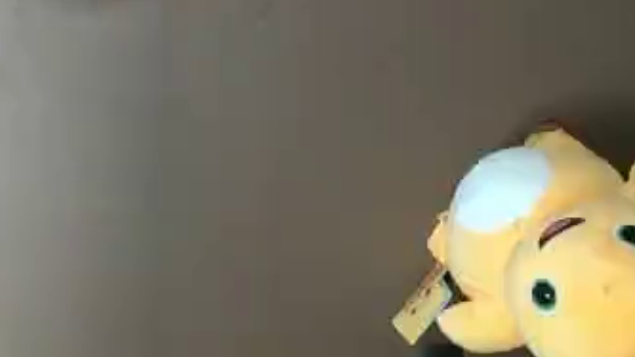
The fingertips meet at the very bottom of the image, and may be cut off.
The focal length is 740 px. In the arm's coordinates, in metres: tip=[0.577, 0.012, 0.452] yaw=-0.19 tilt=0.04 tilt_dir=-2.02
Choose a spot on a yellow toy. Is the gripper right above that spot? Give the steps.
Yellow toy: at (565, 258)
Where the gripper would land: (249, 73)
Error right in the image ~ 0.182 m
Error up in the image ~ -0.083 m
Image right, in the arm's axes = (cos(yaw), sin(yaw)) = (cos(-0.19), sin(-0.19)) = (0.982, -0.189)
Image up, in the arm's axes = (-sin(yaw), cos(yaw)) = (0.189, 0.982)
Move = error right * image right + error up * image up = 0.182 * (0.982, -0.189) + (-0.083) * (0.189, 0.982) = (0.163, -0.116) m
Target = tip + move = (0.577, 0.012) + (0.163, -0.116) = (0.740, -0.104) m
Length of the move = sqrt(0.163**2 + (-0.116)**2) = 0.200 m
Lined up (within 0.02 m)? 0.200 >= 0.02, so no
